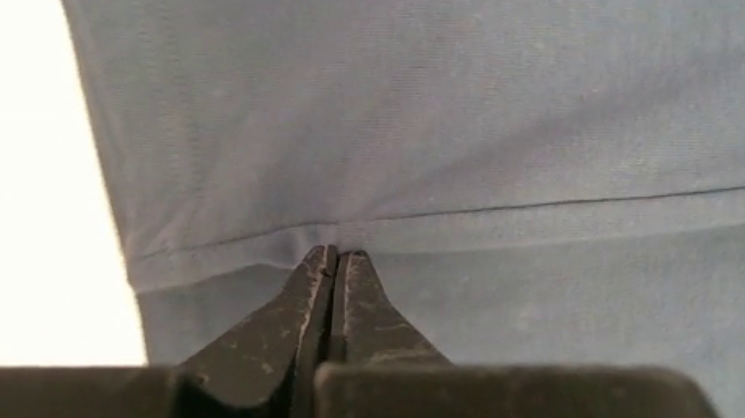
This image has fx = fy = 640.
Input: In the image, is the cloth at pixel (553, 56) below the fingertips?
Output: No
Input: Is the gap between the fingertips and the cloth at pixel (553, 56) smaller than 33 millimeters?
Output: No
